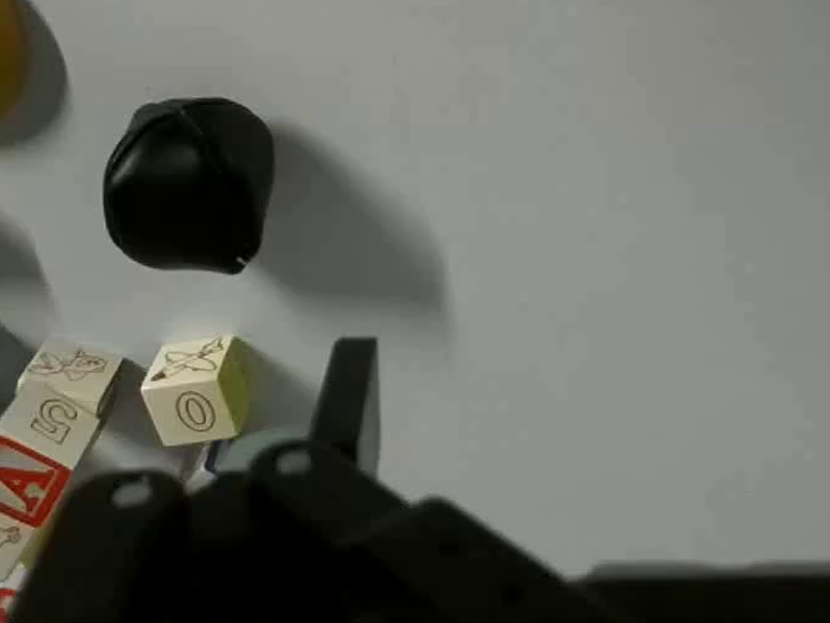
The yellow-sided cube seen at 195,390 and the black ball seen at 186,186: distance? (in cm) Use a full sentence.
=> Measured point to point, the yellow-sided cube seen at 195,390 and the black ball seen at 186,186 are 9.3 centimetres apart.
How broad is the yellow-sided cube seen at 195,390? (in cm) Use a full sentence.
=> The real width of the yellow-sided cube seen at 195,390 is roughly 3.9 centimetres.
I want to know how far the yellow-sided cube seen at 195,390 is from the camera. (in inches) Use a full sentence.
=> Along the camera's viewing axis, the yellow-sided cube seen at 195,390 is 13.4 inches out.
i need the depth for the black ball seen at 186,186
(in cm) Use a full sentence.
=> The camera is separated from the black ball seen at 186,186 by 28.3 centimetres.
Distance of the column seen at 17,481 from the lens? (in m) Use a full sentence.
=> The column seen at 17,481 appears at a camera distance of 0.347 metres.
